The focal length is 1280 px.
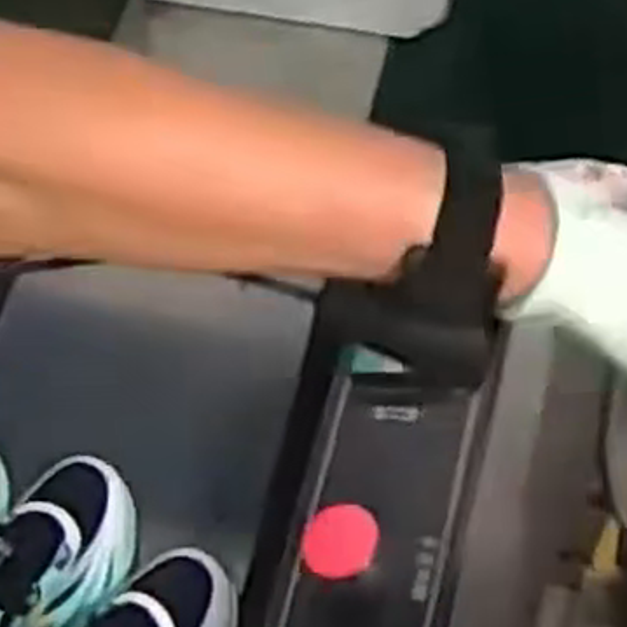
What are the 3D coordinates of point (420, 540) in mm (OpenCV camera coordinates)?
(55, 118, 660)

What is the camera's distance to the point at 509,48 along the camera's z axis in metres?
1.125

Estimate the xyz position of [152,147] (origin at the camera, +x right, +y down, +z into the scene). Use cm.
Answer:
(-5.3, -5.5, 42.2)

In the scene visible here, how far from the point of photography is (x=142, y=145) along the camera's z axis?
42.1 centimetres

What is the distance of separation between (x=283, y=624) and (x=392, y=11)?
642mm

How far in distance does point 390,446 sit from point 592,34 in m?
0.536

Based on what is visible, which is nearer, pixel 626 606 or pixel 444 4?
pixel 626 606

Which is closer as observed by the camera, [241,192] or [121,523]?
[241,192]

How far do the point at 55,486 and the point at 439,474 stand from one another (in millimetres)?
303

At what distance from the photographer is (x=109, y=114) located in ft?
1.364

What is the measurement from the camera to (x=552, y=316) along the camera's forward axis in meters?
0.454

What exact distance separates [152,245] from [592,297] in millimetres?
154

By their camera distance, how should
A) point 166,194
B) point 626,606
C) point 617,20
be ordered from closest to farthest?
point 166,194
point 626,606
point 617,20

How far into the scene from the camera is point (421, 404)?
0.710 metres

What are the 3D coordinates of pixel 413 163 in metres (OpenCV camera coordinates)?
(0.034, -0.052, 0.448)

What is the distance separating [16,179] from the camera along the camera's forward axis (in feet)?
1.362

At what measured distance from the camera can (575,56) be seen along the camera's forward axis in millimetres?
1111

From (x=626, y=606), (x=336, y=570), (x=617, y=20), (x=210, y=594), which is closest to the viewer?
(x=626, y=606)

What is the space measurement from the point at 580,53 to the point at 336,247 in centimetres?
72.5

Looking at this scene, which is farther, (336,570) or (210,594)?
(210,594)

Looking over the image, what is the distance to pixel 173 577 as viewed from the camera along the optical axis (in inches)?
32.73

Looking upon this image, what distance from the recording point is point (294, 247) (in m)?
0.444

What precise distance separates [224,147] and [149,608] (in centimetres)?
45.6
